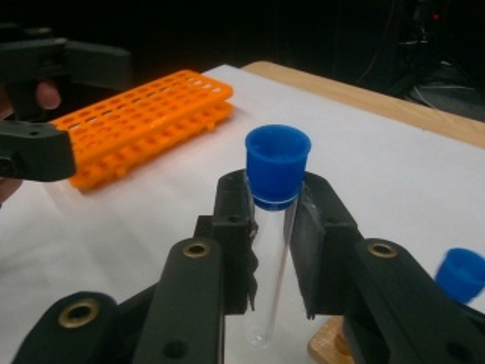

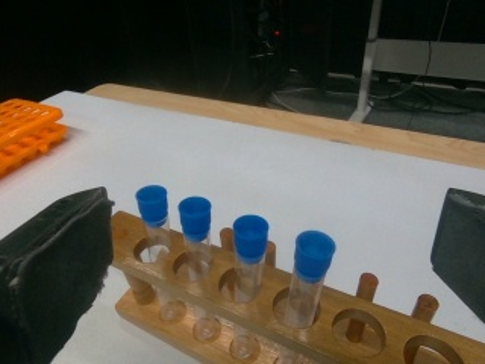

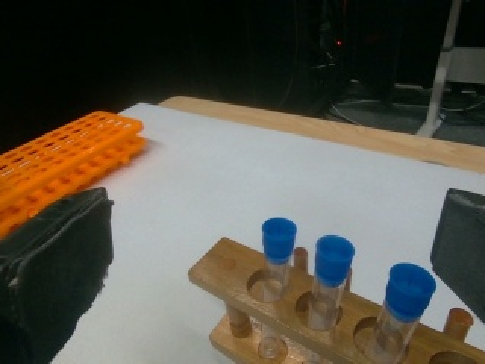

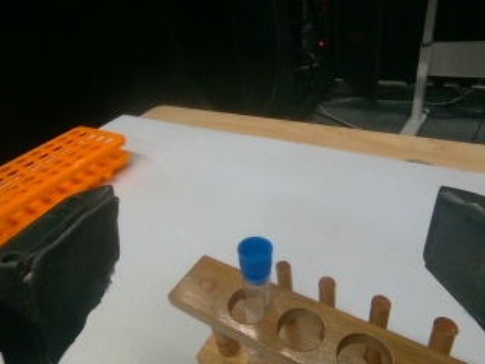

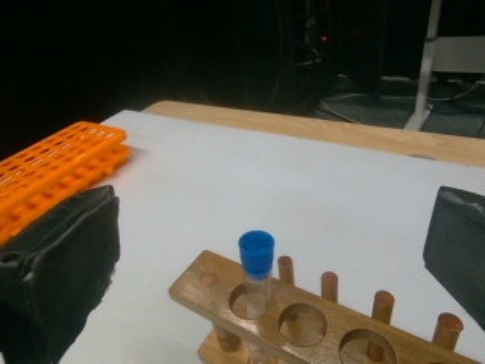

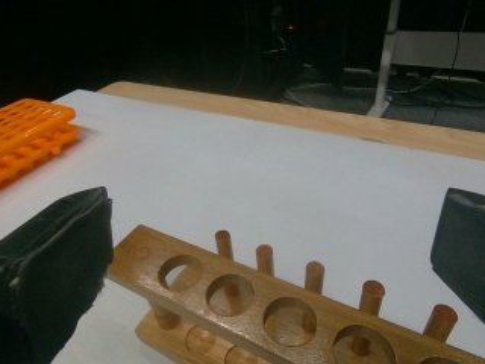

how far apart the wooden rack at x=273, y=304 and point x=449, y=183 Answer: About 26.0 centimeters
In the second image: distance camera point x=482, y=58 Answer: About 138.7 centimeters
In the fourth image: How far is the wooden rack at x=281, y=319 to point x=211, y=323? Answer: About 3.7 centimeters
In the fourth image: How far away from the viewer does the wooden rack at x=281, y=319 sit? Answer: About 16.4 centimeters
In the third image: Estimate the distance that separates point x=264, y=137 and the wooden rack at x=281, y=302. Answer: About 34.8 centimeters
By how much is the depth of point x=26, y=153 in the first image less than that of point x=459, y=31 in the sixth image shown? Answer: 139.8 centimeters
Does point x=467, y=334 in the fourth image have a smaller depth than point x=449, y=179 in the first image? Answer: Yes
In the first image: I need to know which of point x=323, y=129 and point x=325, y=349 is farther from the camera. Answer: Point x=323, y=129
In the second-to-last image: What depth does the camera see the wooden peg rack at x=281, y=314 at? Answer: About 16.1 centimeters
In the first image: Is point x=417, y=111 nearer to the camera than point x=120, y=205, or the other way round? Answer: Point x=120, y=205
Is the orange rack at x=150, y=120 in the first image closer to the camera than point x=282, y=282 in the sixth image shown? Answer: No
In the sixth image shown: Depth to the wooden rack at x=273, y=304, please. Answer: About 14.7 centimeters
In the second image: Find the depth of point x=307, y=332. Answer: About 14.7 centimeters
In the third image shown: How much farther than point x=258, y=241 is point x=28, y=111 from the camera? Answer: About 71.7 centimeters
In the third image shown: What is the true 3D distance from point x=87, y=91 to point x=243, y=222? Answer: About 111.0 centimeters
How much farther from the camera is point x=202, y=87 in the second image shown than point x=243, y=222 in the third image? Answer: 135.2 centimeters
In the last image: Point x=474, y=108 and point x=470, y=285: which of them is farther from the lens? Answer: Point x=474, y=108
